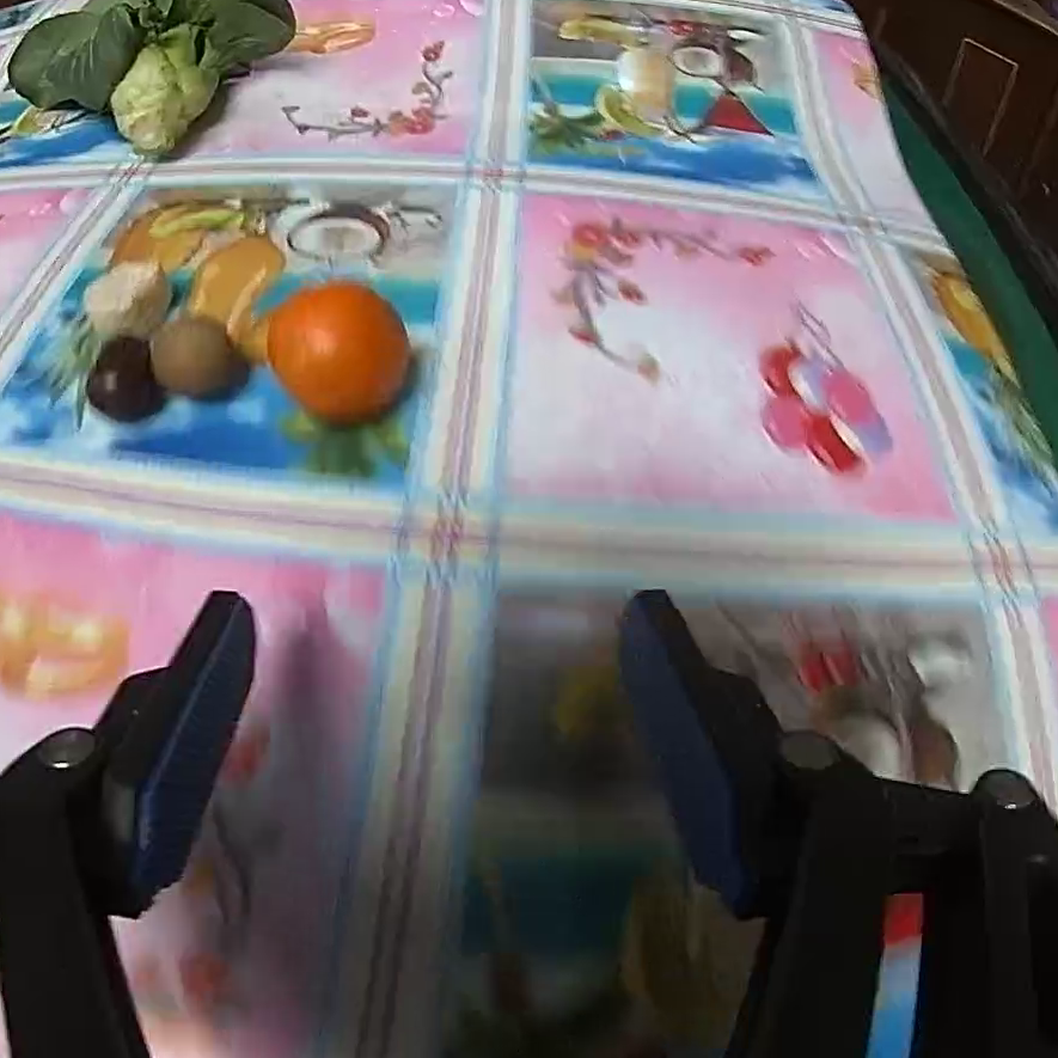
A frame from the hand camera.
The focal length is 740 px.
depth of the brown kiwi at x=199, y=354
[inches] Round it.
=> Roughly 7 in.
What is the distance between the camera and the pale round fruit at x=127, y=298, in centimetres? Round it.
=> Roughly 18 cm.
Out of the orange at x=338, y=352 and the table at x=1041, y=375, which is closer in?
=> The orange.
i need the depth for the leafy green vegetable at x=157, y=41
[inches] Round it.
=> Roughly 10 in.
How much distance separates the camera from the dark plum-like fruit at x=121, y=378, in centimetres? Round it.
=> Roughly 16 cm.
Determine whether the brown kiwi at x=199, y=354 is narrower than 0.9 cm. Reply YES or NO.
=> NO.
